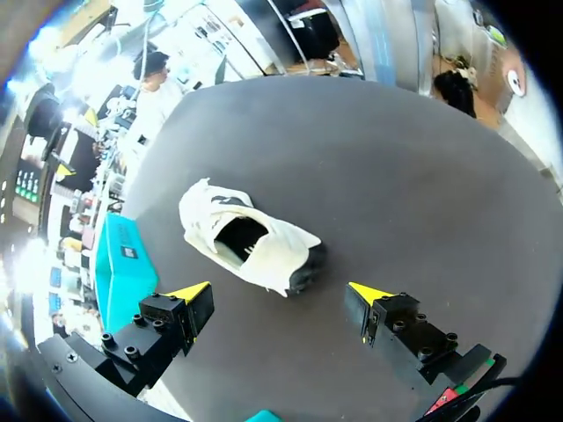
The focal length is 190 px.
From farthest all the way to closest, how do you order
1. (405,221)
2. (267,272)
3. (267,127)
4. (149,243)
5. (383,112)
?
1. (149,243)
2. (267,127)
3. (383,112)
4. (405,221)
5. (267,272)

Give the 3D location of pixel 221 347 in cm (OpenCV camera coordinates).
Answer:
(-10.8, 24.4, 26.7)

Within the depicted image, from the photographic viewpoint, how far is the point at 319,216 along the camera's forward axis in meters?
0.261

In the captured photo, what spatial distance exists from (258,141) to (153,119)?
1.209 meters

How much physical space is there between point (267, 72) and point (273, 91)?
5.803 ft

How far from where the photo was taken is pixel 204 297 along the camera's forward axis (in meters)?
0.089

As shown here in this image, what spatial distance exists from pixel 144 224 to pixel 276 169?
52.1 cm

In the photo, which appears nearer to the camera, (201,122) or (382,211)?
(382,211)

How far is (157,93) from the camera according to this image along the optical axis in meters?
0.875

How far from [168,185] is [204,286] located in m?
0.528

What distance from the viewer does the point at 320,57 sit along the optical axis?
4.833 feet

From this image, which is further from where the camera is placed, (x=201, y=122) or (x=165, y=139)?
(x=165, y=139)

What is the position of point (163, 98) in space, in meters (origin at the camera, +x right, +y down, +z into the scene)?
(-0.829, -0.835, 0.930)

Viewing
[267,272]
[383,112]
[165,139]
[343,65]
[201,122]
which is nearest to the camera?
[267,272]

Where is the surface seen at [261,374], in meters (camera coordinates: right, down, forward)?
(-0.030, 0.259, 0.221)

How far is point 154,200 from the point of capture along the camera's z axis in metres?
0.527

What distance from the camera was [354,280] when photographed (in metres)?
0.215

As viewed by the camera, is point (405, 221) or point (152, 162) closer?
point (405, 221)

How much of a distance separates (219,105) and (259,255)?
0.536m

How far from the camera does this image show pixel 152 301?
6.1 cm

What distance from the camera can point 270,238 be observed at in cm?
18.1

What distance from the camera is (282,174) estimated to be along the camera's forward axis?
1.021 ft
